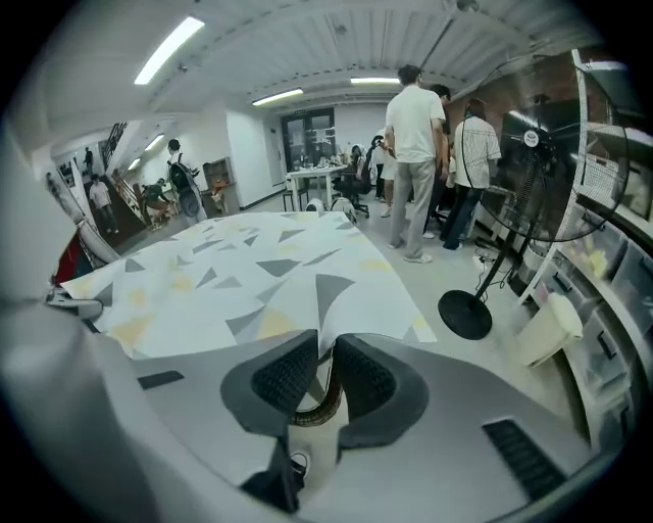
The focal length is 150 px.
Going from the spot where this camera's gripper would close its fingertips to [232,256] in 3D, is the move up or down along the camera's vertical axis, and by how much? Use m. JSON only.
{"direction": "up", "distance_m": 0.050}

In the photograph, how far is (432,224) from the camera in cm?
213.9

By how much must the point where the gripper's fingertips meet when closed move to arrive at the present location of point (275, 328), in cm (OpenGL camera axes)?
(-6.6, -5.1, -9.8)

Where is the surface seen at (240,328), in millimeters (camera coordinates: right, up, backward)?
(-132, -110, -204)

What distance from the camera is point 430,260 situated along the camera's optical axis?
1.409 m

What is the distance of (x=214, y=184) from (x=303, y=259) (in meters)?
4.045

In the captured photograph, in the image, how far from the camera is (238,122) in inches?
106.21

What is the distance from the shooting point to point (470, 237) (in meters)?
1.710

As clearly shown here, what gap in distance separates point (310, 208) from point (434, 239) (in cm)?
167.6

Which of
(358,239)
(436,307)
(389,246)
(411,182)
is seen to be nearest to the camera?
(358,239)

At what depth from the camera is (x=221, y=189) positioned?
9.726 feet

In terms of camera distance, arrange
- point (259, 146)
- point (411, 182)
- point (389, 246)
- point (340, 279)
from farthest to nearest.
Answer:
point (259, 146) > point (389, 246) > point (411, 182) > point (340, 279)

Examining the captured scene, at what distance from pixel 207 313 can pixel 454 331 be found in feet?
4.074

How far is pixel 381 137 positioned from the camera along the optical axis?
1867 millimetres

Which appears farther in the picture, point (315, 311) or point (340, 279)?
point (340, 279)

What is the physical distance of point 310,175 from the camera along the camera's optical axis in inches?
74.31

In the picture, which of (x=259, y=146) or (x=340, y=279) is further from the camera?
(x=259, y=146)

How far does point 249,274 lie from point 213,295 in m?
0.086

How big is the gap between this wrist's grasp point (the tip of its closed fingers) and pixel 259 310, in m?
0.167

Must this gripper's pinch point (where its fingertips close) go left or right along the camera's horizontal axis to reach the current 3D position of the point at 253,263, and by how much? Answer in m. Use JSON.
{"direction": "left", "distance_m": 0.169}

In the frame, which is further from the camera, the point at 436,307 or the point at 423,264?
the point at 423,264

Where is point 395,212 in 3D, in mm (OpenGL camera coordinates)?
(692, 435, -1466)

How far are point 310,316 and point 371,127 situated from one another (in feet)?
18.270

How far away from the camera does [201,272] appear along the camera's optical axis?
0.331m

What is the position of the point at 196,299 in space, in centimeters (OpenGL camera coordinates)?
(-26.6, -8.9, -25.3)

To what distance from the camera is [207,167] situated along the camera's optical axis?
9.448 ft

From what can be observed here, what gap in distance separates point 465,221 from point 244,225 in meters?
2.039
